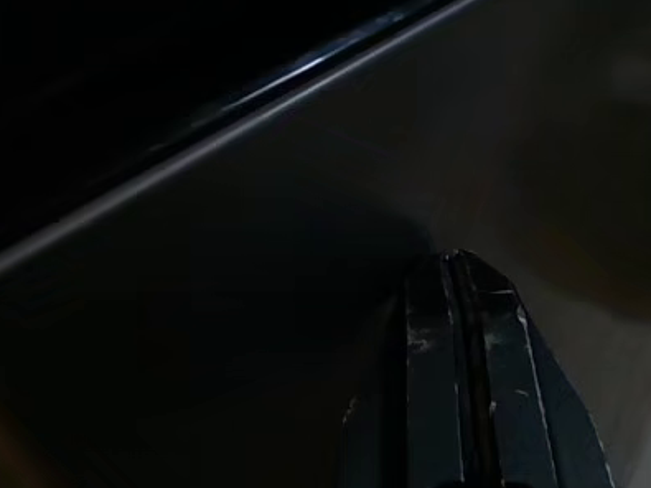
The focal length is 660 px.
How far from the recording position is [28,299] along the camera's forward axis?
2.86 inches

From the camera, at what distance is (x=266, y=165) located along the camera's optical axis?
0.082 metres

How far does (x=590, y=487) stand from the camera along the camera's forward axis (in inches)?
2.64

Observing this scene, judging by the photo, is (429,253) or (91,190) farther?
(429,253)

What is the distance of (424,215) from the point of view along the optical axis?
0.108 m

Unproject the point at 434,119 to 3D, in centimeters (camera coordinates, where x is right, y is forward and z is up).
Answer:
(1.7, 9.9, 1.9)

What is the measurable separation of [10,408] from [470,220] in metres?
0.079

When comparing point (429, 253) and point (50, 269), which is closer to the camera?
point (50, 269)

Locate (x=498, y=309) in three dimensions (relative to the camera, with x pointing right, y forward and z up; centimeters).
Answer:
(2.4, 8.8, -0.9)

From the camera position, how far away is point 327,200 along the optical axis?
9.1cm

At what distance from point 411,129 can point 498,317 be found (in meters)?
0.031

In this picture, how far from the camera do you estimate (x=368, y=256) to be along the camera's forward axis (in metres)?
0.102

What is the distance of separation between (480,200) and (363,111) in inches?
1.64

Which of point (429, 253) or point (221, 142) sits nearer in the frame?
point (221, 142)

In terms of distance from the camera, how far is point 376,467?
72mm

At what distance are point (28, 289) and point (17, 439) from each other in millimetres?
20

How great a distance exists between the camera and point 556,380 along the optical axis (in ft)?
0.252

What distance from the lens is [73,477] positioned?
0.085 metres

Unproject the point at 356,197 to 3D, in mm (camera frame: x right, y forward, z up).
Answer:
(5, 94, 7)

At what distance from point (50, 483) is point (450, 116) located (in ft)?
0.241
